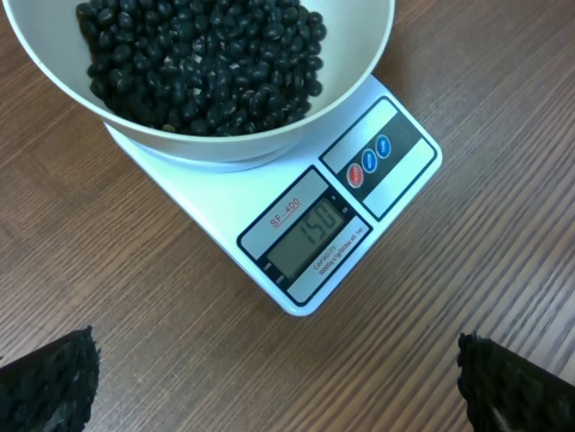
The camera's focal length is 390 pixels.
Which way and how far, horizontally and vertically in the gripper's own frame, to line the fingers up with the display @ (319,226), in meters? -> right: 0.020 meters, then down: 0.037 meters
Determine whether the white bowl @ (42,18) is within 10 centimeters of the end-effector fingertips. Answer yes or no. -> no
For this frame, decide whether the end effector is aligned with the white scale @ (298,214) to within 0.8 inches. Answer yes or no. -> no
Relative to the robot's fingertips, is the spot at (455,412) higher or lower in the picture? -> lower
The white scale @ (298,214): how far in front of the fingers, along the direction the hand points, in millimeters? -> approximately 141 millimeters
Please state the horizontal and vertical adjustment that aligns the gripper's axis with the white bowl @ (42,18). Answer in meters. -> left: 0.106 meters, then up: 0.076 meters
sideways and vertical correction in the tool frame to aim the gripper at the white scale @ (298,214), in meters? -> right: 0.007 meters, then down: 0.030 meters
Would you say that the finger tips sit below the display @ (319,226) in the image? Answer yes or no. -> yes
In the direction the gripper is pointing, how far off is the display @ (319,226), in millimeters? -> approximately 140 millimeters
